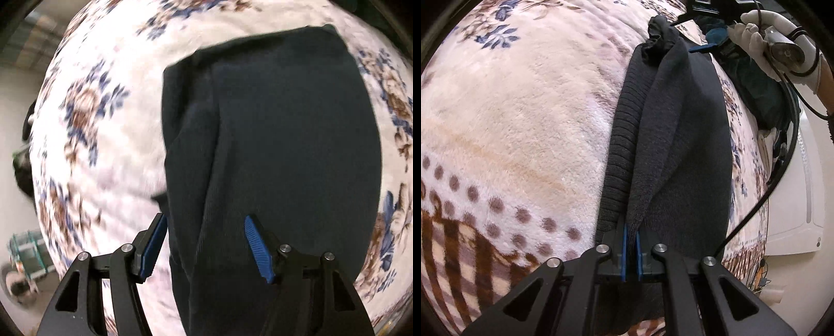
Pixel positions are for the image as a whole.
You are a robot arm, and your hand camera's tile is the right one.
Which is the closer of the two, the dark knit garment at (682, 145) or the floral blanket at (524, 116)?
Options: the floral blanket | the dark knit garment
the floral blanket
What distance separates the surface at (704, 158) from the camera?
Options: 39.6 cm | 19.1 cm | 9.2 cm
19.1 cm
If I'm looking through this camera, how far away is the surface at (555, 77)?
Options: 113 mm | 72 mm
113 mm
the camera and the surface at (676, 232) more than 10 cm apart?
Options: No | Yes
Yes
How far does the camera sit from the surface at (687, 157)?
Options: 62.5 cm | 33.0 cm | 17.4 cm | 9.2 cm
17.4 cm
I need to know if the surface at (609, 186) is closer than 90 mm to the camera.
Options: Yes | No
No
